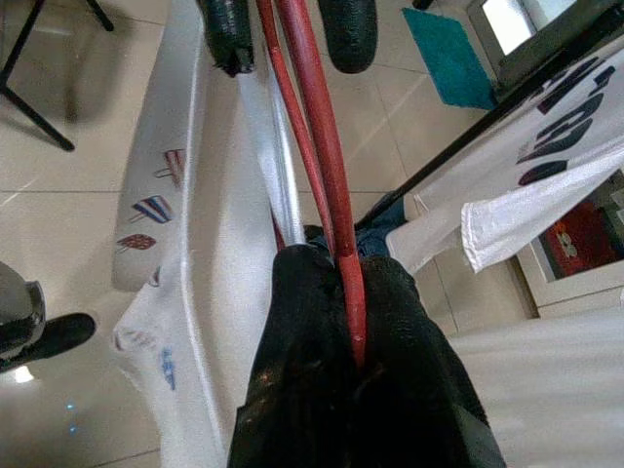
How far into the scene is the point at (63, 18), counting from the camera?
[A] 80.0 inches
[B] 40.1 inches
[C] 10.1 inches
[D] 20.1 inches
[B] 40.1 inches
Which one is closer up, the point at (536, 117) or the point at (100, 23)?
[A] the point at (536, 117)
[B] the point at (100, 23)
[A] the point at (536, 117)
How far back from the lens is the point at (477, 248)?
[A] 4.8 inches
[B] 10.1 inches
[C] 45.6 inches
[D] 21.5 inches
[D] 21.5 inches
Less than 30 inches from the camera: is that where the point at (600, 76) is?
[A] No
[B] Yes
[B] Yes
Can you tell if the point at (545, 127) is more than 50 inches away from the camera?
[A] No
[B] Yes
[A] No
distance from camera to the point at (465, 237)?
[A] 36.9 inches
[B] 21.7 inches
[B] 21.7 inches
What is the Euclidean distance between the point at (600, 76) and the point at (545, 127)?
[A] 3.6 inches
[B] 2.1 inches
[A] 3.6 inches
